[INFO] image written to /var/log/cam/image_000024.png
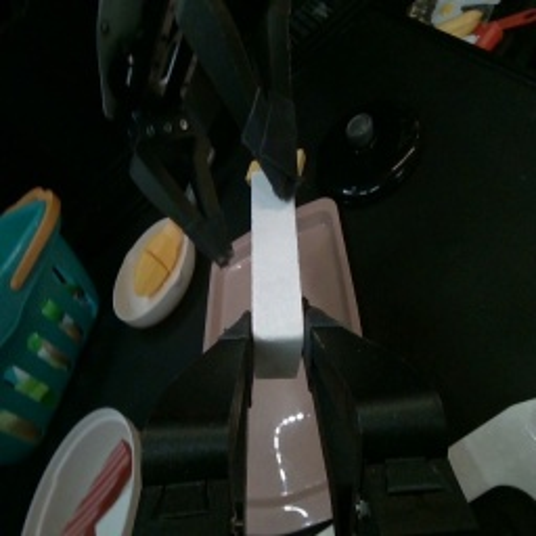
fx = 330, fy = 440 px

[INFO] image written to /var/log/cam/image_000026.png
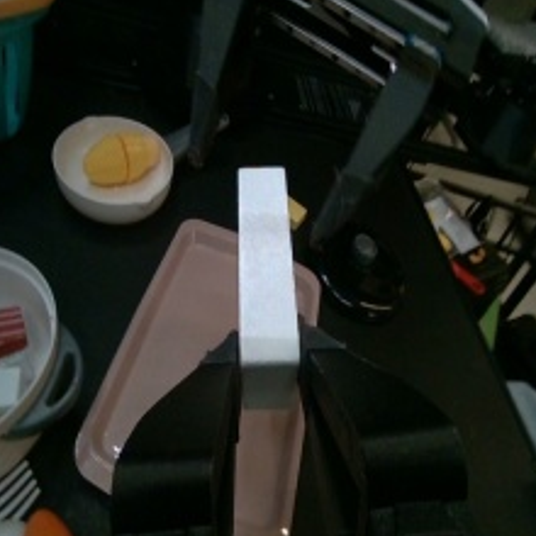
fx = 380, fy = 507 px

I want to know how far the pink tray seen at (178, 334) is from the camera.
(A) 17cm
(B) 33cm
(B) 33cm
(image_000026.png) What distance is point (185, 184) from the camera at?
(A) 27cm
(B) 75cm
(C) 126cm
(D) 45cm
(D) 45cm
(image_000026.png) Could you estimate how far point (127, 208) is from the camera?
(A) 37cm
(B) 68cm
(A) 37cm
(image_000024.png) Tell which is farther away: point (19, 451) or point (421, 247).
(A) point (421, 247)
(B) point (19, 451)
(B) point (19, 451)
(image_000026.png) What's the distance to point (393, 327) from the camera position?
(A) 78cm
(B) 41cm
(B) 41cm
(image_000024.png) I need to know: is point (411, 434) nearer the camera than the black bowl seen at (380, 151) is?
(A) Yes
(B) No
(A) Yes
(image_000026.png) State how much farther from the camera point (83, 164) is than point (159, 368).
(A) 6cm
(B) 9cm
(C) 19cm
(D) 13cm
(B) 9cm
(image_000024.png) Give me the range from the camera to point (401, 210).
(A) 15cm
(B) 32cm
(B) 32cm
